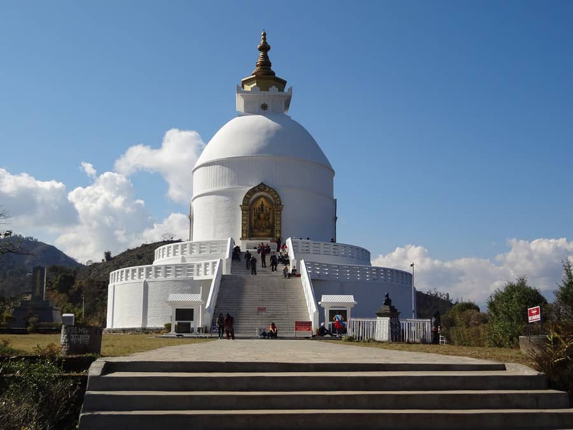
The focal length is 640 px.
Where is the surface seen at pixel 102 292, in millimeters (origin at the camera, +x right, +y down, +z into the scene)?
(-17819, 7474, 61781)

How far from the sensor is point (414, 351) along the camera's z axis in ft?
46.8

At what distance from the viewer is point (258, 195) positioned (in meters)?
40.2

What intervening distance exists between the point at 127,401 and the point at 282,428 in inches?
85.5

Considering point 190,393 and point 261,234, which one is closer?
point 190,393

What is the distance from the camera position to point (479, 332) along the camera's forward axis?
19.4 meters

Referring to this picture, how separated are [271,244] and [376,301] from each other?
9.00 meters

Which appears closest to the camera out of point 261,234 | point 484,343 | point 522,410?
point 522,410

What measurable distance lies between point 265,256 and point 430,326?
1598 cm

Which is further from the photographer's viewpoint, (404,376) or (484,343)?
(484,343)

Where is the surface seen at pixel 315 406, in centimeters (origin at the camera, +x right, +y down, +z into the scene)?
(39, 260, 866)

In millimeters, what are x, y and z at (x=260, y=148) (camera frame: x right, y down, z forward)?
(-1674, -4340, 41344)

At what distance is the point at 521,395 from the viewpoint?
9039 millimetres

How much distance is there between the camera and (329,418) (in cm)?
824

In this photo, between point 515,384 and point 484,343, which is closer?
point 515,384

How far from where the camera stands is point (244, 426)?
8102 mm

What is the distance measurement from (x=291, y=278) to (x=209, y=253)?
284 inches

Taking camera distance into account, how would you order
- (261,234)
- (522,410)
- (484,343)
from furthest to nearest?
(261,234) > (484,343) > (522,410)

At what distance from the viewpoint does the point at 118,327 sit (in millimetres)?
33469

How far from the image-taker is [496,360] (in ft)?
36.5

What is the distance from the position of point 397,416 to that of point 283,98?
130 feet

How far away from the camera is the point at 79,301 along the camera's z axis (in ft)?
198

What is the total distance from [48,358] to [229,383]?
3005mm
